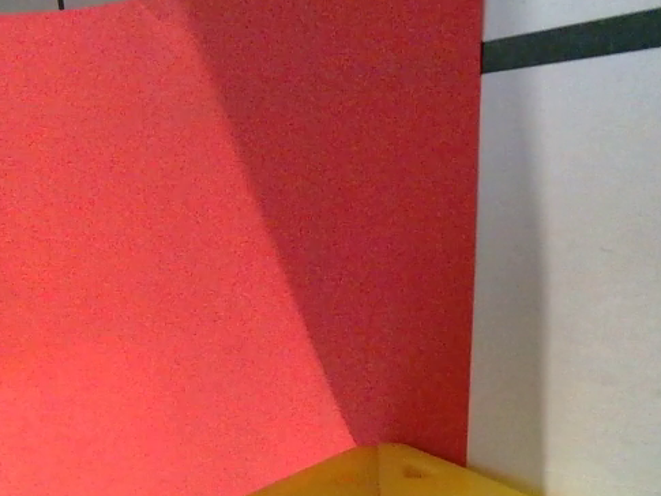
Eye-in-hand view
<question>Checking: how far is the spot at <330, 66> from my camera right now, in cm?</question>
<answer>8.9 cm</answer>
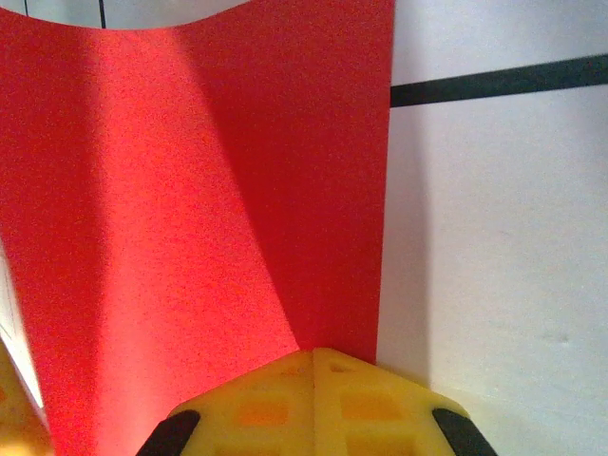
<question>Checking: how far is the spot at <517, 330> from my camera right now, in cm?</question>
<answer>6.3 cm</answer>
